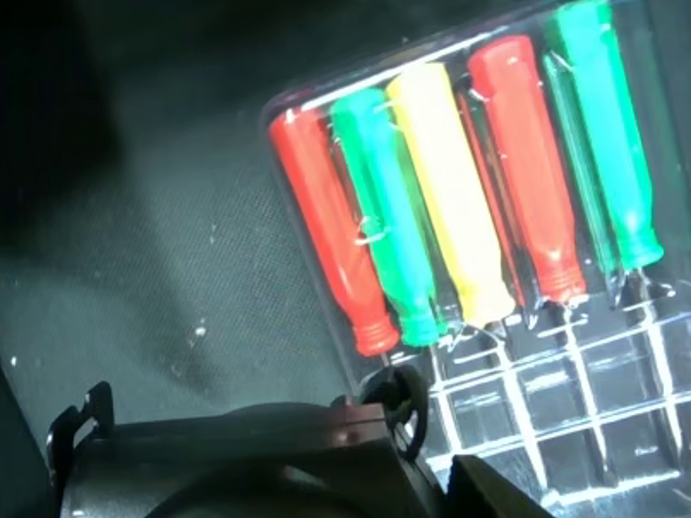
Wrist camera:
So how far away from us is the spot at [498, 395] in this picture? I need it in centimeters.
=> 12.9 cm
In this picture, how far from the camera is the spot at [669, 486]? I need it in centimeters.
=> 13.5 cm
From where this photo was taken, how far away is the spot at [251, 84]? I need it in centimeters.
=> 12.1 cm
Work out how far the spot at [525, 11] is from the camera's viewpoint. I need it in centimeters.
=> 11.9 cm
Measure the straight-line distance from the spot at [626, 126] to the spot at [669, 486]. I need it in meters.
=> 0.084 m
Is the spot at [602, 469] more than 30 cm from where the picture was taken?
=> No
